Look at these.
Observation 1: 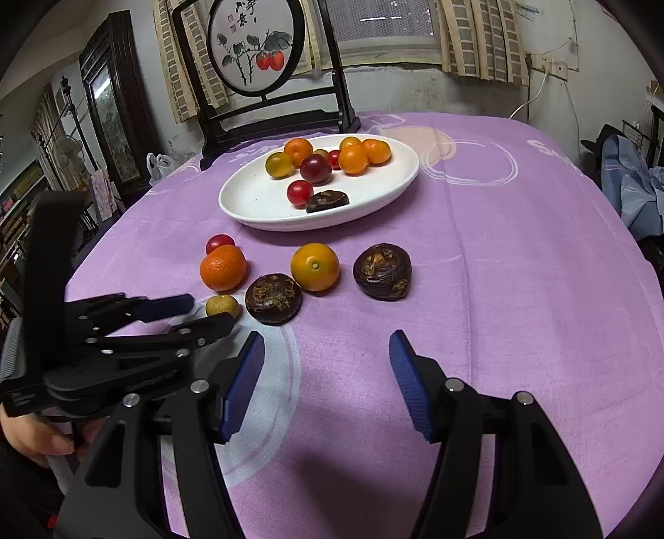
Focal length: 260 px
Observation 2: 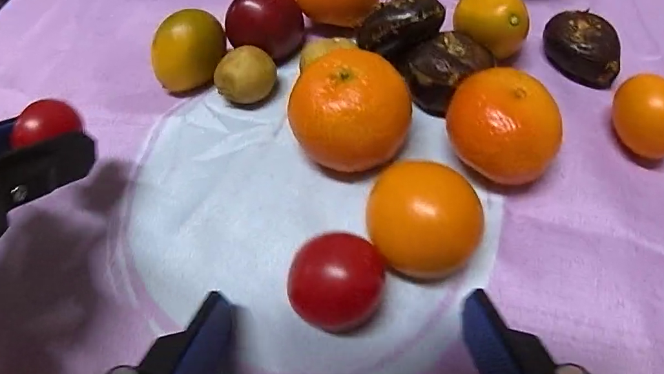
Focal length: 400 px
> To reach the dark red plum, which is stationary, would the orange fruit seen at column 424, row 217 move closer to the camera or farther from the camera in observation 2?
farther
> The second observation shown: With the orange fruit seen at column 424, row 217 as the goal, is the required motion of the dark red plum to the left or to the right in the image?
right
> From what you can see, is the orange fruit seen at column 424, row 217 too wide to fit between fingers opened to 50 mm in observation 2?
no
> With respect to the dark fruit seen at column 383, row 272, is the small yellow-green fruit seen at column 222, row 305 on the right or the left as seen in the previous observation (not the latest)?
left
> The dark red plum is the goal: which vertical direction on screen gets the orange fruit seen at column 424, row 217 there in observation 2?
up
